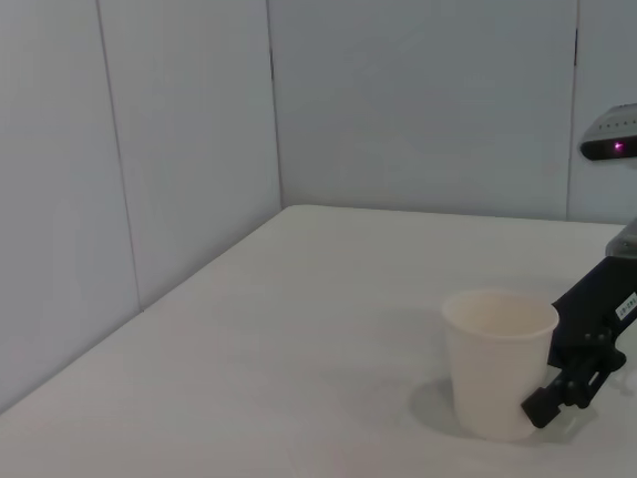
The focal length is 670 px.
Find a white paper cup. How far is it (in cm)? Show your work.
Position in the image: (502, 323)
Endpoints: (474, 432), (505, 291)
Span in pixels = √((505 - 474)² + (432 - 291)²) = 144 px
Actual span ≈ 9.7 cm
Depth = focal length × actual span / span in pixels = 670 × 9.7 / 144 = 45.1 cm
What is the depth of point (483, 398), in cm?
43.9
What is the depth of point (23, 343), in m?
0.532
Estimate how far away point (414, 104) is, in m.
0.889
